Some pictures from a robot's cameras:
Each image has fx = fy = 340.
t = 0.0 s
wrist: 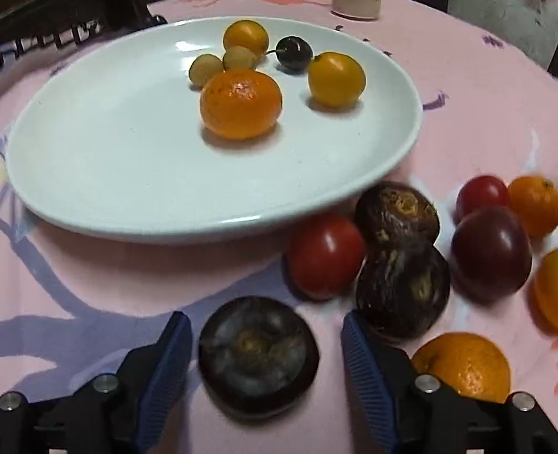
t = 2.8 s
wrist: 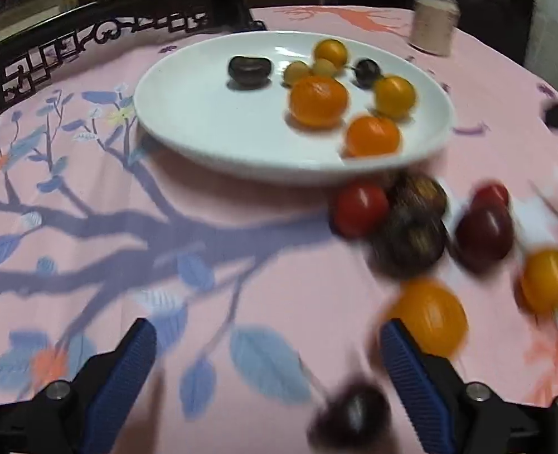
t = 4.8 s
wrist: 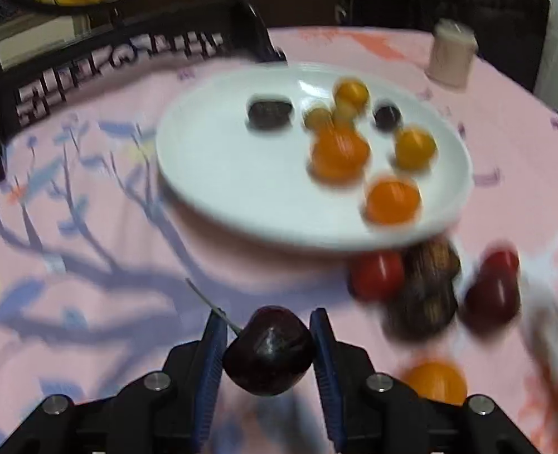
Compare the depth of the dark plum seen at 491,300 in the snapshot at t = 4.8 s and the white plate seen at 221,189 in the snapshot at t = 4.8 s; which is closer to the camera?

The dark plum.

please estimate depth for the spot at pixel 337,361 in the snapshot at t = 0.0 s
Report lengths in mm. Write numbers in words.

One hundred twenty millimetres.

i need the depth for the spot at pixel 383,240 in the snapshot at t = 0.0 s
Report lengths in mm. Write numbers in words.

One hundred twenty-six millimetres.

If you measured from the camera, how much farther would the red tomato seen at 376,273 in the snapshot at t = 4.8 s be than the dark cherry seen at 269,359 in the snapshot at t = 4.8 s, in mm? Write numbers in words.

Eighty-five millimetres.

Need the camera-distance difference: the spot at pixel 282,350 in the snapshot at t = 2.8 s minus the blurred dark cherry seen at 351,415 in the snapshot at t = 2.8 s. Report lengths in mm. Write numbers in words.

Thirty-nine millimetres.

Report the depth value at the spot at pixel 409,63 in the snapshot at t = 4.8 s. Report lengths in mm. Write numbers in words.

Four hundred seventy-four millimetres.

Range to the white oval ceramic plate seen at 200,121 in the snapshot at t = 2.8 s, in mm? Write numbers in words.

Two hundred fifty-five millimetres.

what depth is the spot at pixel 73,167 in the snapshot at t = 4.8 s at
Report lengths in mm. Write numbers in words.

Two hundred seventy-eight millimetres.

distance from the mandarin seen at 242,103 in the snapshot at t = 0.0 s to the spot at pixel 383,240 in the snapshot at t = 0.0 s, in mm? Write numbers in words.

Ninety-nine millimetres.

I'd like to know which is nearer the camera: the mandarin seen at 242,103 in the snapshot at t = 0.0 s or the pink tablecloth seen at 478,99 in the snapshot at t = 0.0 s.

The mandarin.

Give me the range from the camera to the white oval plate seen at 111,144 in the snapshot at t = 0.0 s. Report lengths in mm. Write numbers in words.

One hundred ninety-one millimetres.

